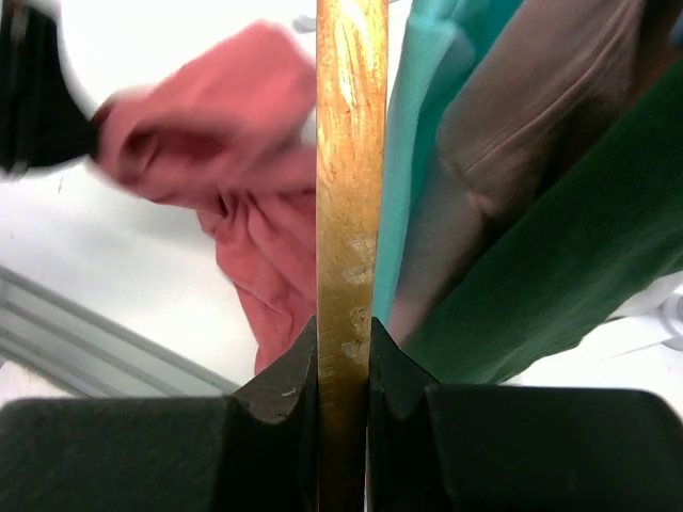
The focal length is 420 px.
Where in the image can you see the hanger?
[350, 161]

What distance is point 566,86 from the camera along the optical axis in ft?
0.281

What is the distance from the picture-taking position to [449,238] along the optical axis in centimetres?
13.9

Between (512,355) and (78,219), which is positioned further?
(78,219)

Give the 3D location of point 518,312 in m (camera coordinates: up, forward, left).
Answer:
(-0.015, 0.115, -0.047)

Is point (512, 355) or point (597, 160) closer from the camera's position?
point (597, 160)

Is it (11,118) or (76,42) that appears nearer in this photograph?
(11,118)

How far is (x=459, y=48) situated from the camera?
10.1 cm

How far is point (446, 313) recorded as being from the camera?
149 mm

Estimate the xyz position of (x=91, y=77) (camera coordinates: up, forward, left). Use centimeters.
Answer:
(25.6, 58.6, 36.1)

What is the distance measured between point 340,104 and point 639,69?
0.211 ft

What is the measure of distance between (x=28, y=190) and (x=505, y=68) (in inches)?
25.19

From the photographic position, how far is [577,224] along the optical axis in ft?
0.269

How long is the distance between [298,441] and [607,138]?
0.234ft

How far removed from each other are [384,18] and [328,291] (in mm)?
53

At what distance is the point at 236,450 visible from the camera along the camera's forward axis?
1.65 inches

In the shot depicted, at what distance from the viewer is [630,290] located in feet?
0.409

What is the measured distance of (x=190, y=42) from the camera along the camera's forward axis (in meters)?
0.581
